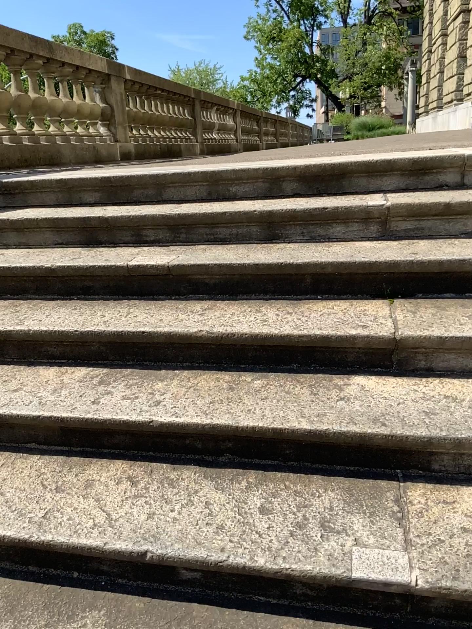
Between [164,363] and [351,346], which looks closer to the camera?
[351,346]

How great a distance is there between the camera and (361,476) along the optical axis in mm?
1360

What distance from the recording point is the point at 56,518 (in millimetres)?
1279

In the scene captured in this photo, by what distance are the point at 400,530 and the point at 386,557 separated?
94 mm

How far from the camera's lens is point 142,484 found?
54.7 inches

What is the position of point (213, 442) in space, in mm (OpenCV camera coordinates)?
(-59, 374, 1448)

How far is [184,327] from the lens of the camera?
171 cm

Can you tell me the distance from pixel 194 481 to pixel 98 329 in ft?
2.12

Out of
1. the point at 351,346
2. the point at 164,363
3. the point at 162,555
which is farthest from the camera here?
the point at 164,363

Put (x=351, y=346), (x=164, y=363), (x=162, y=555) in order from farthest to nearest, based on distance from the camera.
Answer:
(x=164, y=363)
(x=351, y=346)
(x=162, y=555)

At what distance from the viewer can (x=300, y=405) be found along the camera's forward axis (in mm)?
1444

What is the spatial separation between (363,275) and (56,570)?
1.33 m

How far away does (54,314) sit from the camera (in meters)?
1.89

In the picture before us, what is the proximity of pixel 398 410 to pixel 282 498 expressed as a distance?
384 mm

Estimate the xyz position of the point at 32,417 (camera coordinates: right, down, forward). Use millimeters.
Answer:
(-611, 331, 1567)

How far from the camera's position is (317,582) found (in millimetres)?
1122

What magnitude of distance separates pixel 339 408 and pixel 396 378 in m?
0.25

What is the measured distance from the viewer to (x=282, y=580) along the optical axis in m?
1.16

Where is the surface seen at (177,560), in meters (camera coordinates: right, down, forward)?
(-0.13, 0.58, 1.19)

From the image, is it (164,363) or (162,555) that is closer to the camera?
(162,555)

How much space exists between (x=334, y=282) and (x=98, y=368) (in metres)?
0.89

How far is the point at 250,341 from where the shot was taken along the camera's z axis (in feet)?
5.42

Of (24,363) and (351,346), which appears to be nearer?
(351,346)
